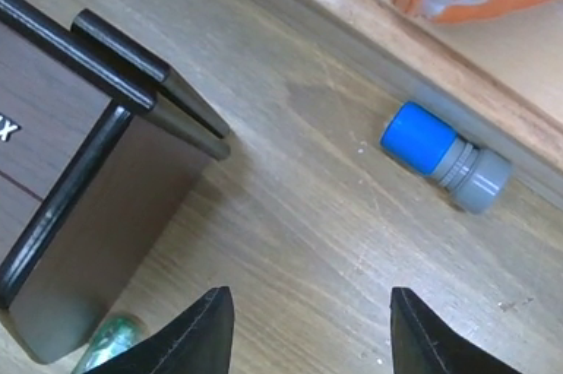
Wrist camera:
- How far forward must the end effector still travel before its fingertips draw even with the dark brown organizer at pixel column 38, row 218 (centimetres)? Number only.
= 3.0
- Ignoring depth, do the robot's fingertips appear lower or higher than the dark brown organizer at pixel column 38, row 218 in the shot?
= Lower
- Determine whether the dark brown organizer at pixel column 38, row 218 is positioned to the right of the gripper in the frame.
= Nope
